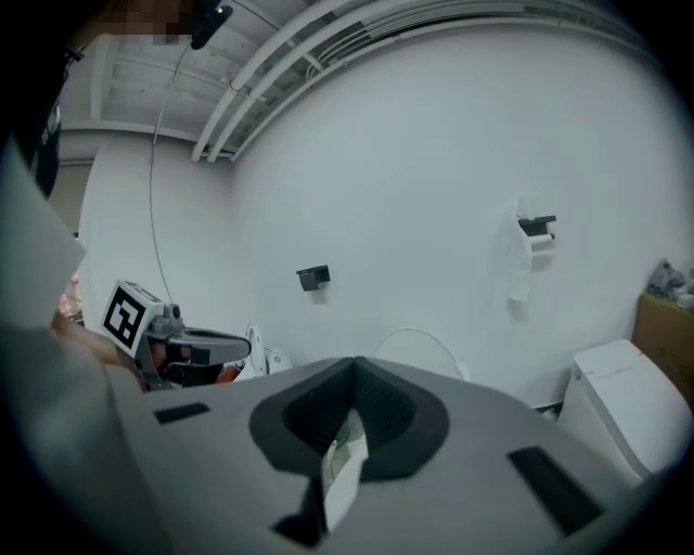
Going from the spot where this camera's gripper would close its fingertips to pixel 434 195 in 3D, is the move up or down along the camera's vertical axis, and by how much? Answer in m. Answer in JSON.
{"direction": "up", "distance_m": 0.425}

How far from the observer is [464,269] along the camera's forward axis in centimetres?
64.7

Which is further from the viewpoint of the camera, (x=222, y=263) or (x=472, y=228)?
(x=222, y=263)

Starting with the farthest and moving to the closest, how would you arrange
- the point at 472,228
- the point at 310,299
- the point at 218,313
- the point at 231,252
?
1. the point at 231,252
2. the point at 218,313
3. the point at 310,299
4. the point at 472,228

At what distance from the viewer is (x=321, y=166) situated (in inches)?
36.42

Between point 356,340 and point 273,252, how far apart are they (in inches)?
36.96

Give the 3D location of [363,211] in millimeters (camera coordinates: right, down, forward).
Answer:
(67, -346, 841)

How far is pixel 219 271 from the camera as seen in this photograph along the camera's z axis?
1.393 meters

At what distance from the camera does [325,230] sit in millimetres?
975

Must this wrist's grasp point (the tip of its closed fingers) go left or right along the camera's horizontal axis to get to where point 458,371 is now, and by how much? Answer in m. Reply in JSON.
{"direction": "right", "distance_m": 0.330}

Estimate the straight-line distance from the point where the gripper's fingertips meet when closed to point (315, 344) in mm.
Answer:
1189

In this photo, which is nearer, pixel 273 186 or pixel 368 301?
pixel 368 301

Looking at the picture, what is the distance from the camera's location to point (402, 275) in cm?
79.1

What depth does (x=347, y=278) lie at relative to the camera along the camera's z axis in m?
0.950

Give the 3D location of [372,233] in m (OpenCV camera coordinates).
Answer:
(0.111, -0.224, 0.835)

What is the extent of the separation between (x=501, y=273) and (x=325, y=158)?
3.765ft

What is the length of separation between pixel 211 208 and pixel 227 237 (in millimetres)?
371

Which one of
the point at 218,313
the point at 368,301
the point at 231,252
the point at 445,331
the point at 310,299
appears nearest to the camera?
the point at 445,331

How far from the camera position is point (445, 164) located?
0.608m

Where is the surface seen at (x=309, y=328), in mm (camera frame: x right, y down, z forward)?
(-312, 394, 1173)

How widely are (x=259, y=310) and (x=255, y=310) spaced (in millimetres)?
97

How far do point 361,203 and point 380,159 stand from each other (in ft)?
0.836

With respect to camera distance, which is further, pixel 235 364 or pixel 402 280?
pixel 235 364

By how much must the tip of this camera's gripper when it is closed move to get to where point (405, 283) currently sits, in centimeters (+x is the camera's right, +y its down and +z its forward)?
(27.5, -1.8, 68.5)

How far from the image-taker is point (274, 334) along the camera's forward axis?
1429mm

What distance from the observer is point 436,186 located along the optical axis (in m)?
0.649

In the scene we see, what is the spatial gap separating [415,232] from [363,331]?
2.044 ft
